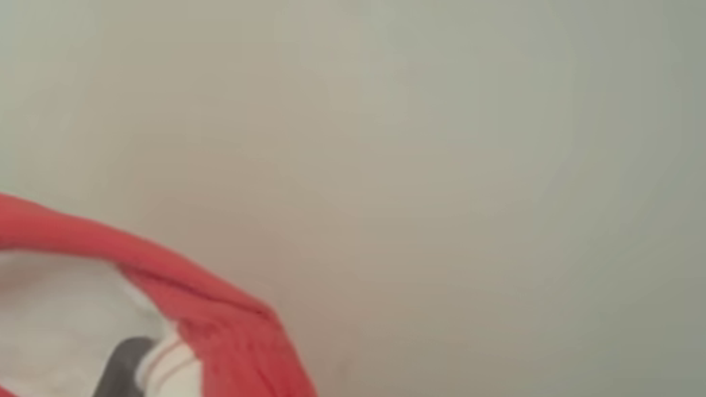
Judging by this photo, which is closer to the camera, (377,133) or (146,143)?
(377,133)

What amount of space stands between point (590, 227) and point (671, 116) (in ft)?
0.150

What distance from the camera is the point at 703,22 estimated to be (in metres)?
0.254

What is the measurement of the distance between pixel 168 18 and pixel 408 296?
17.6cm

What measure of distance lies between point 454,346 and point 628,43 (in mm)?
137

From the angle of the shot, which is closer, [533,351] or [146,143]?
[533,351]

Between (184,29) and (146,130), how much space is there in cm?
5.7

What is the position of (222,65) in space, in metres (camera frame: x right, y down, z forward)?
(-0.062, -0.063, 0.324)

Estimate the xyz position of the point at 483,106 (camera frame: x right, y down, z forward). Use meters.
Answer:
(0.048, -0.034, 0.286)

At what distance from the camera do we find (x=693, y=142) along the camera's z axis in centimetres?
26.4

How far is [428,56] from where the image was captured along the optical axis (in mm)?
289

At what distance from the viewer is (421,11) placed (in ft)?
0.937

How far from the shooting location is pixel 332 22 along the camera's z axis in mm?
300

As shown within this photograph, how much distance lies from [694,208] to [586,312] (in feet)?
0.176

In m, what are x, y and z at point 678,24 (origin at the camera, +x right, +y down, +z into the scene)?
(0.102, -0.053, 0.257)

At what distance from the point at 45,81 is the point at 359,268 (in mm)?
210

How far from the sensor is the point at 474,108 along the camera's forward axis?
0.944 feet

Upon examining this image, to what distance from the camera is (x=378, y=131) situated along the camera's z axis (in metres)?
0.304

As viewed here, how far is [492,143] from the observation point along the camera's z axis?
11.34 inches

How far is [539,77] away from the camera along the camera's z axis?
276 mm
